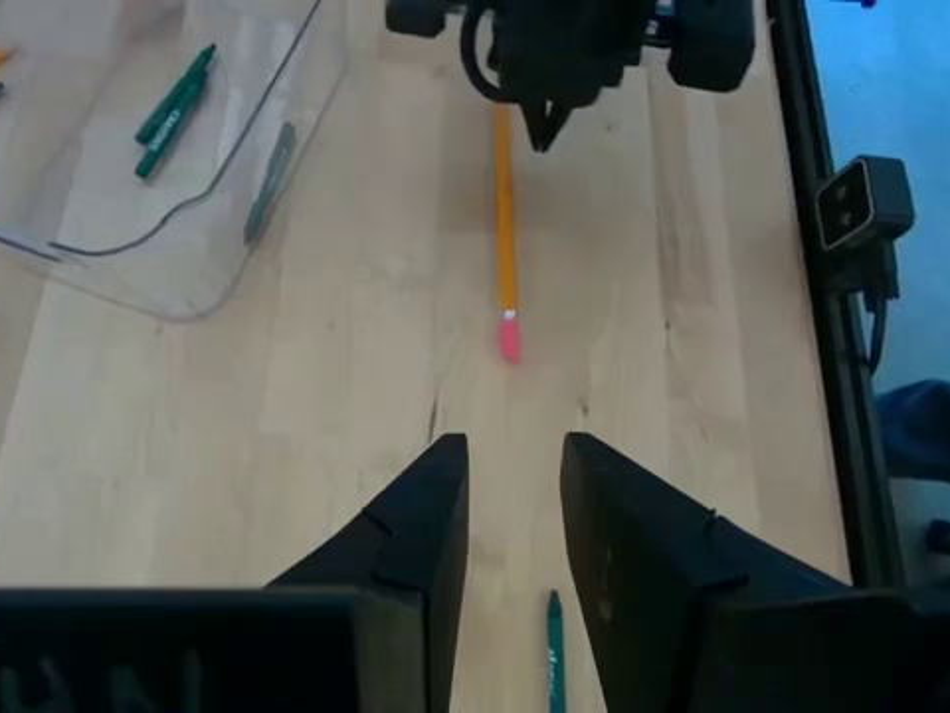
Question: Q: how far are the fingertips from the pencil at pixel [509, 327], in inches?
Answer: 11.0in

